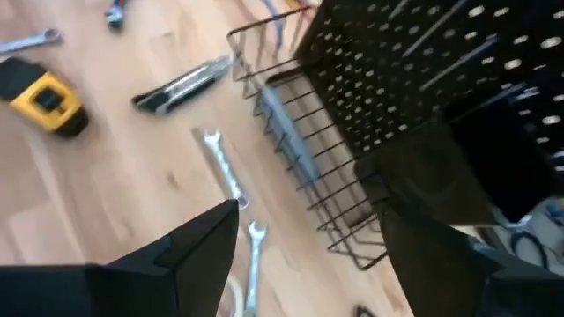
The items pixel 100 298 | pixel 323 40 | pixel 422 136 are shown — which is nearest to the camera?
pixel 100 298

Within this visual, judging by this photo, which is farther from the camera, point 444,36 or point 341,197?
point 341,197

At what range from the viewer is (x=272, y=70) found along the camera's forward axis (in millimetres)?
464

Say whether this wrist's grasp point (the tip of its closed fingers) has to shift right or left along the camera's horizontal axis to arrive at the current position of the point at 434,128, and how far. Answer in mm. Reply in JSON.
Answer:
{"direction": "right", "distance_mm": 96}

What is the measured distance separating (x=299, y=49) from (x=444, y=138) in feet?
1.007

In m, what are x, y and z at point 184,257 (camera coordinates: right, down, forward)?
(-0.021, 0.021, 0.061)

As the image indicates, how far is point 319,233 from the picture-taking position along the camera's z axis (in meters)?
0.412

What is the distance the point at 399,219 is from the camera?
90 mm

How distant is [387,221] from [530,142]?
0.644ft

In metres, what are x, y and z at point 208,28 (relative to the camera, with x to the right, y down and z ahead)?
(-0.119, -0.210, 0.451)

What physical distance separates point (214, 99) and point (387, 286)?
37.7 cm

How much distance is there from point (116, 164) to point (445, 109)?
0.364 meters

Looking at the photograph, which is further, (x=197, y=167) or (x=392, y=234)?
(x=197, y=167)

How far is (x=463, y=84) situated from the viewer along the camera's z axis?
25.6 centimetres

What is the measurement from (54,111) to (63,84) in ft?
0.099

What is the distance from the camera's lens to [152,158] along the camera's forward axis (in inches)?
14.66

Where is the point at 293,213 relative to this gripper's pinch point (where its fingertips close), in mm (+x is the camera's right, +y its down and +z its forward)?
(5, 58, 299)

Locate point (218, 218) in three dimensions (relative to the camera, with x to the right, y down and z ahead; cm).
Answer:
(-1.9, 1.7, 8.3)

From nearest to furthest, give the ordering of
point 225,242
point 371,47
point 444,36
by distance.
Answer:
point 225,242
point 444,36
point 371,47

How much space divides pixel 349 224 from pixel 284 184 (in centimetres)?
11.5

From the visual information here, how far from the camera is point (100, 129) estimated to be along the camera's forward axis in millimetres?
363

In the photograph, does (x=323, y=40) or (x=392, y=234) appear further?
(x=323, y=40)

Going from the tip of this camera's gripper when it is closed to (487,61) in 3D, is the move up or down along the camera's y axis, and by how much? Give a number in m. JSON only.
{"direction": "up", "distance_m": 0.100}

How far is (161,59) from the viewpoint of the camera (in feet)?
1.359

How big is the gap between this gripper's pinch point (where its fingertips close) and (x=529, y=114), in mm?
219

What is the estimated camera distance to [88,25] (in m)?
0.396

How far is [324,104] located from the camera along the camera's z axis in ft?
1.452
